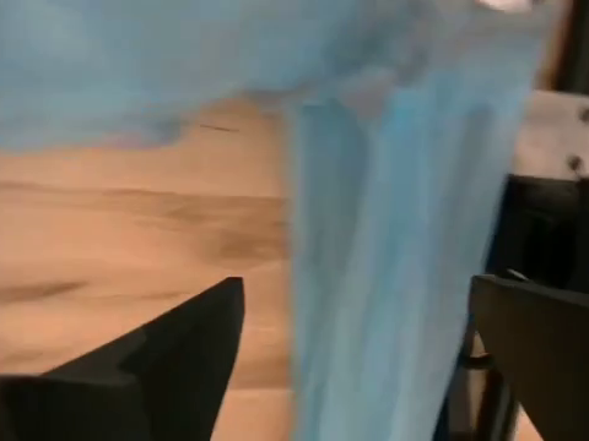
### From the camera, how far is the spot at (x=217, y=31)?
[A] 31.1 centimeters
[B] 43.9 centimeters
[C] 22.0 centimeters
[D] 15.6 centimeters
[C]

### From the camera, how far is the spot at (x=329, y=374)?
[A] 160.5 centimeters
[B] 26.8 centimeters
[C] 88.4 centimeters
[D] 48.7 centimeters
[B]

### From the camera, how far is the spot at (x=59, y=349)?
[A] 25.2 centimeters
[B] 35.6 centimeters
[A]

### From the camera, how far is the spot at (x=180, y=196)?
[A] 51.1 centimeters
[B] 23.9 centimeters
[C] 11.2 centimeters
[B]

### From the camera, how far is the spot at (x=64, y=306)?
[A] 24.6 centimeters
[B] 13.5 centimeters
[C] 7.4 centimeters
[A]

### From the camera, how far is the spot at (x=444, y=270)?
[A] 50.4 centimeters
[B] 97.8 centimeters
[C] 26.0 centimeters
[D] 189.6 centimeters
[C]

